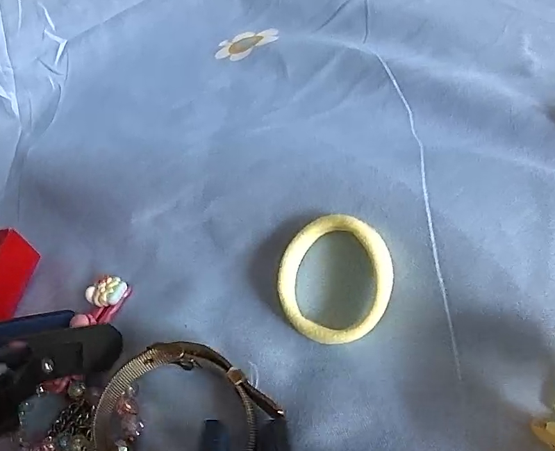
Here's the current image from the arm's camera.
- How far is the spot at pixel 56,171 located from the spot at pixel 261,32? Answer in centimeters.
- About 17.1cm.
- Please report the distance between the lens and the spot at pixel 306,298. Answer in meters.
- About 0.131m.
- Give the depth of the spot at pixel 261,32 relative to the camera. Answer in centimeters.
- About 28.1cm.
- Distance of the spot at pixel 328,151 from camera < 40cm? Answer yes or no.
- Yes.
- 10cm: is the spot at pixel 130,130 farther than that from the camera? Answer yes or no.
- Yes.
